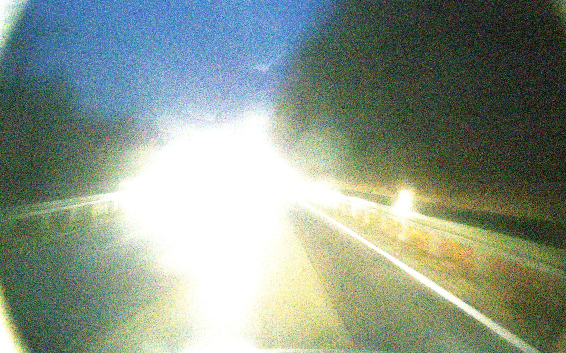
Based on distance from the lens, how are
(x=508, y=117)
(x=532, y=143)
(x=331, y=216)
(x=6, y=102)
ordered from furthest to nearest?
(x=6, y=102), (x=331, y=216), (x=508, y=117), (x=532, y=143)

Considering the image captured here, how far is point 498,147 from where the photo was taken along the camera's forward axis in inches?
495

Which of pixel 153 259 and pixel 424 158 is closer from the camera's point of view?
pixel 153 259

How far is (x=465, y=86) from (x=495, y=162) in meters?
7.26

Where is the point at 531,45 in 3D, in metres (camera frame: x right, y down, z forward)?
(6.61, -3.30, 12.87)

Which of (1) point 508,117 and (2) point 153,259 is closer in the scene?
(2) point 153,259

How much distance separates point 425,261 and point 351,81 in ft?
74.7

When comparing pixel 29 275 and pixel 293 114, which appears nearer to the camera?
pixel 29 275

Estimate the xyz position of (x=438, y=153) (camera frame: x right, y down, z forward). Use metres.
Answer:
(5.38, -0.70, 16.97)

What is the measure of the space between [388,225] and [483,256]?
546 centimetres

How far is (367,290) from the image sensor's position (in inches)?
245

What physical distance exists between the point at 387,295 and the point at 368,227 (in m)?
7.62

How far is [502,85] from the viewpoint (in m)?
14.9

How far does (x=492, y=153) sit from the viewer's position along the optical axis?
12402mm

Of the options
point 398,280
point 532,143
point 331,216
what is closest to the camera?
point 398,280

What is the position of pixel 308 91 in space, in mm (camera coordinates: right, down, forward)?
(1577, -5881, 35656)

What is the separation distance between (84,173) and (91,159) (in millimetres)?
5306

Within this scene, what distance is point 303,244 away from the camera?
10.2 meters

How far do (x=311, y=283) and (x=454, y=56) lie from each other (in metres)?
14.1

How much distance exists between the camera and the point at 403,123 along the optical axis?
23.4 m

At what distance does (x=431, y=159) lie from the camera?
16689 millimetres

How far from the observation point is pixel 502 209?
9.13 meters

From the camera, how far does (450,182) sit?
1265cm
